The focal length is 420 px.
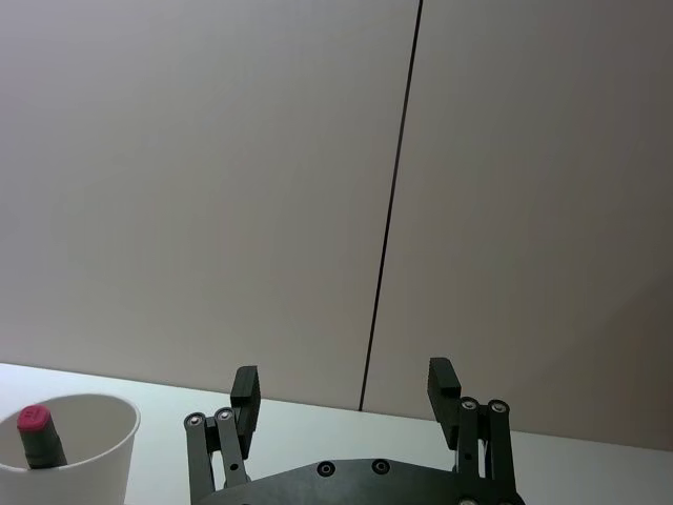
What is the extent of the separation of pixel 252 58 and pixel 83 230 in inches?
11.72

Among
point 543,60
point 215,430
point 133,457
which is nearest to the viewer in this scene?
point 215,430

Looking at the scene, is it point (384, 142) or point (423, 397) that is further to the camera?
point (423, 397)

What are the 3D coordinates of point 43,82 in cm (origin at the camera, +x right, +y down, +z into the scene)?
(-33.6, -19.8, 47.6)

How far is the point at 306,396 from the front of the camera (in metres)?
0.546

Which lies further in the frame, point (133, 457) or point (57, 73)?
point (57, 73)

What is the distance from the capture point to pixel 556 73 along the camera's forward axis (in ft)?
1.474

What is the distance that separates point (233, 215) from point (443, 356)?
31.5 centimetres

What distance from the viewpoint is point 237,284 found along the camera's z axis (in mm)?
520

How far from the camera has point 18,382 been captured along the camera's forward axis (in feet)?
1.692

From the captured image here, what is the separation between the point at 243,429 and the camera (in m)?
0.141

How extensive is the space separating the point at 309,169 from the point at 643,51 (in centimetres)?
38.1

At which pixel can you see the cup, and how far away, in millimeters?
(70, 466), 249 millimeters

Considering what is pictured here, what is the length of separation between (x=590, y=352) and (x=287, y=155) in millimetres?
445

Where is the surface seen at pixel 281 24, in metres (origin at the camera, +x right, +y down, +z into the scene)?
(-0.058, -0.252, 0.455)

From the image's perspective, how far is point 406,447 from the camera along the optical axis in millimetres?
484

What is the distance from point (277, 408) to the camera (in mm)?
527

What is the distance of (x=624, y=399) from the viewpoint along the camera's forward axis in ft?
1.714
